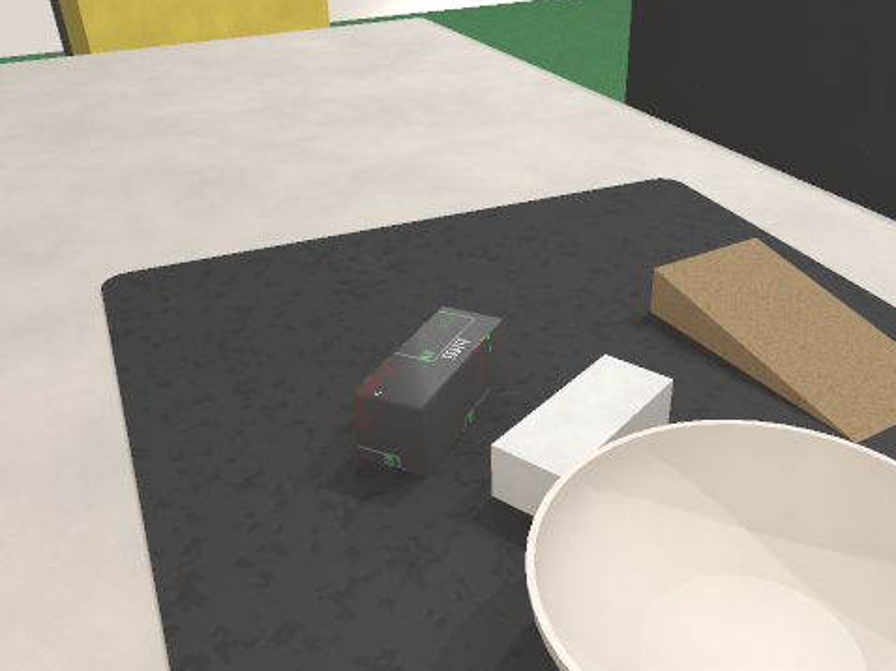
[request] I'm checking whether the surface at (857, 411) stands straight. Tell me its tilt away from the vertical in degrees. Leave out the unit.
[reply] 80
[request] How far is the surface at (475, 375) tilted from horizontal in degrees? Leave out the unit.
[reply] 90
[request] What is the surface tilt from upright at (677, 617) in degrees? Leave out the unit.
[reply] 90
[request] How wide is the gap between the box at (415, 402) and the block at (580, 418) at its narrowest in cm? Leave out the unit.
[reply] 2.2
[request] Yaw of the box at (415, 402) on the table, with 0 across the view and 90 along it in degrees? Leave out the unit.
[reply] 63
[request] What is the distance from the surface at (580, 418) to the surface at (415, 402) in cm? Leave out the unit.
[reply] 5.1
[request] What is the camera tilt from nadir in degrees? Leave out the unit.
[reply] 60
